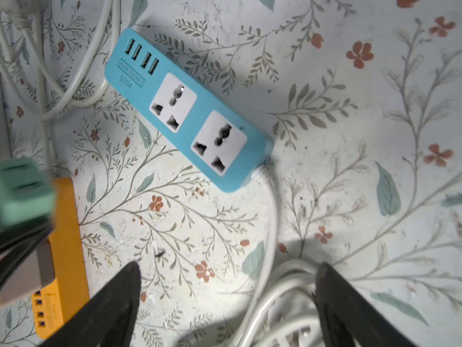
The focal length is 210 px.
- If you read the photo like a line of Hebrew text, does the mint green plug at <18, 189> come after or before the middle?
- after
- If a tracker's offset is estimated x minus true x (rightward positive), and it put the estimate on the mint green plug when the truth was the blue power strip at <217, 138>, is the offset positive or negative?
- negative
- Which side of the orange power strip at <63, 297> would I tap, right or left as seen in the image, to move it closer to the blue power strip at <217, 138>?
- left
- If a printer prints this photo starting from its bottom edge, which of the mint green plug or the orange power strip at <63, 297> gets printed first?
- the orange power strip
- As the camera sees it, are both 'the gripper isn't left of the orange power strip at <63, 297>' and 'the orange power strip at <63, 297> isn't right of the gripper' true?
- yes
